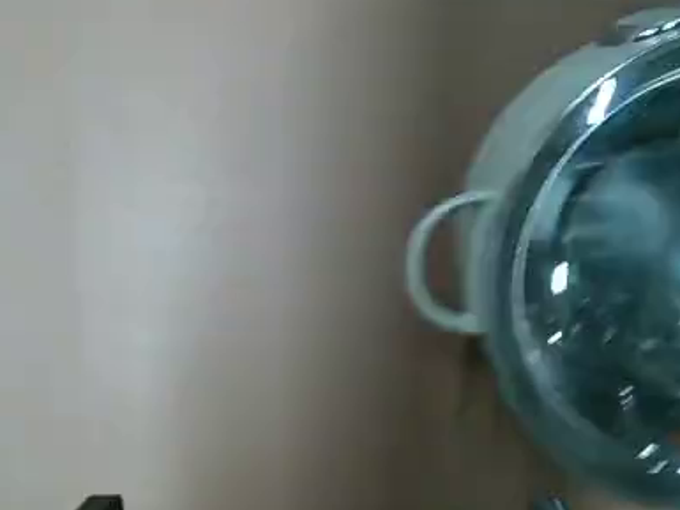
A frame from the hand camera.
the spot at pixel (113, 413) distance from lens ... 0.49 meters
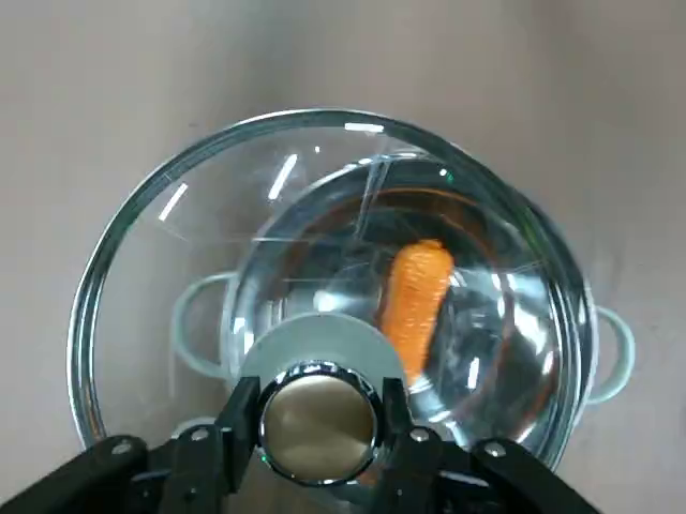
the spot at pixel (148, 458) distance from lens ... 0.10 meters
